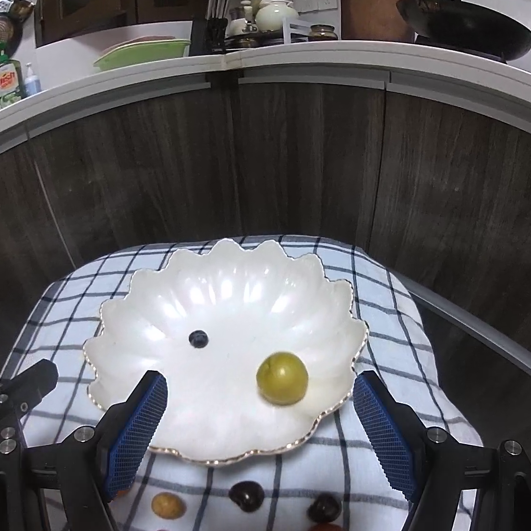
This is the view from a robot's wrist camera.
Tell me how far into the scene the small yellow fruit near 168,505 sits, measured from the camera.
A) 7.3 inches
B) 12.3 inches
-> A)
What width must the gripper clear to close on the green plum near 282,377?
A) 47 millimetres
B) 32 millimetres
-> A)
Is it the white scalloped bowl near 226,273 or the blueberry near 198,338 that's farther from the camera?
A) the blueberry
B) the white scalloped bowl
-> B)
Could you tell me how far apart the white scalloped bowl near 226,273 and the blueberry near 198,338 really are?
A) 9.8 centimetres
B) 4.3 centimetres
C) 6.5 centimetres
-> A)
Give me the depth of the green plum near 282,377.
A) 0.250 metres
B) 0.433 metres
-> A)
